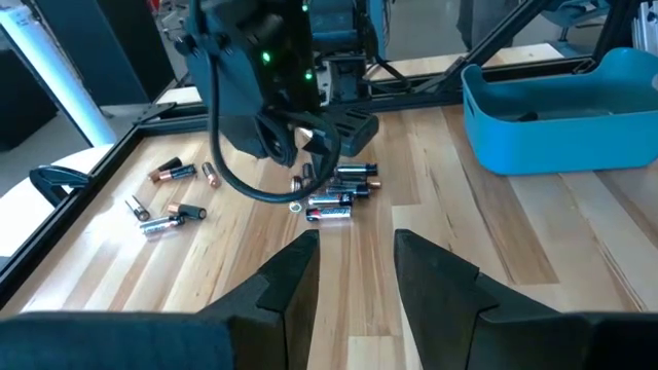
Question: Relative to the silvery-grey battery seen at x=341, y=199, is the dark battery seen at x=195, y=212 on the left or the right in the image?
A. right B. left
Answer: B

Question: Assess: does a 12 cm forward motion of the gripper take the fingertips past the silvery-grey battery seen at x=341, y=199?
A. Yes B. No
Answer: B

